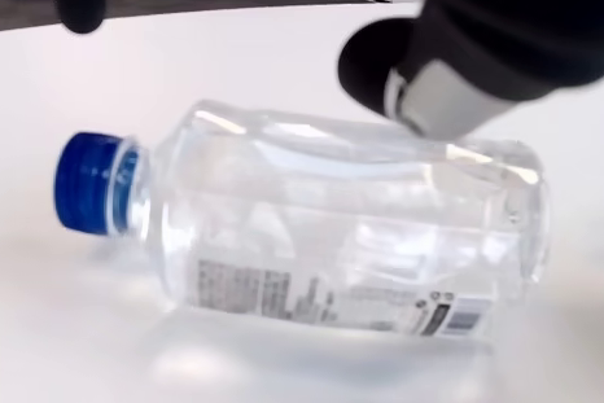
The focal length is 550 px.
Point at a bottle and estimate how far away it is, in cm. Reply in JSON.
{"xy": [302, 219], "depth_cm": 12.3}
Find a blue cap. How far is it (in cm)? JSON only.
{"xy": [84, 178], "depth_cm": 14.5}
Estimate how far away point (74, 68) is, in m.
0.357
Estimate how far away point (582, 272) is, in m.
0.171
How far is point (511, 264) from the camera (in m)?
0.116
